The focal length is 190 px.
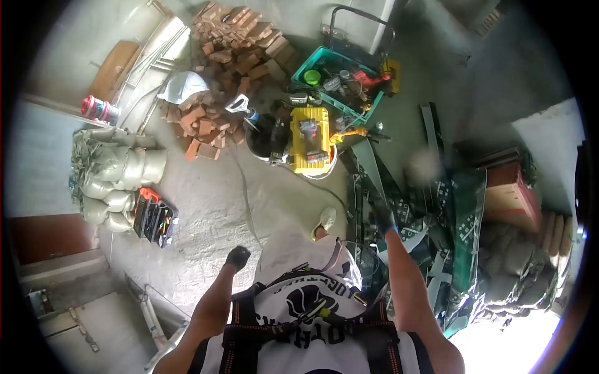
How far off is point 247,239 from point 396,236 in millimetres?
1218

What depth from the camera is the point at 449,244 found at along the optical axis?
0.959m

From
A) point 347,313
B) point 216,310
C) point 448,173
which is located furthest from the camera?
point 448,173

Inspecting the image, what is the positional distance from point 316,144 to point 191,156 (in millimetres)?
1218

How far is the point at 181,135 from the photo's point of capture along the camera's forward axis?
152.9 centimetres

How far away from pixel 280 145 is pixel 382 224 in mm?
912

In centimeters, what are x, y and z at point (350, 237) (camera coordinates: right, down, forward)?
(40.4, 36.4, 136.3)

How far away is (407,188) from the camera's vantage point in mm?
1303

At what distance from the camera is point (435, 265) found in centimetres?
104.2

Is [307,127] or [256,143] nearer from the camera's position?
[307,127]

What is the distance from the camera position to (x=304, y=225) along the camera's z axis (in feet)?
4.725

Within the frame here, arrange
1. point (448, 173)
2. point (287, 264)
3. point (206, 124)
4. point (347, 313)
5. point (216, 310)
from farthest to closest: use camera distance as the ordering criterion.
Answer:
point (206, 124), point (448, 173), point (287, 264), point (216, 310), point (347, 313)

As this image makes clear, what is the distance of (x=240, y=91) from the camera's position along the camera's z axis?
1.403 m

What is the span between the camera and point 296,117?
0.991 m

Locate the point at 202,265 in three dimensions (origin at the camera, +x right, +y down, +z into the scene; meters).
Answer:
(-0.867, 0.703, 1.515)

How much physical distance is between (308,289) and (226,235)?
4.472ft

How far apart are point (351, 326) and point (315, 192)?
4.085 ft

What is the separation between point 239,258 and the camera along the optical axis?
0.671 metres

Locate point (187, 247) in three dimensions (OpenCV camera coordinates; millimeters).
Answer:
(-1052, 561, 1558)

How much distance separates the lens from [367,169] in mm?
1245

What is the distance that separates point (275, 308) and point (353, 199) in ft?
3.958

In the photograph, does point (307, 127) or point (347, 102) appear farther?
point (347, 102)

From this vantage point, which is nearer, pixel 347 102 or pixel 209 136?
pixel 347 102
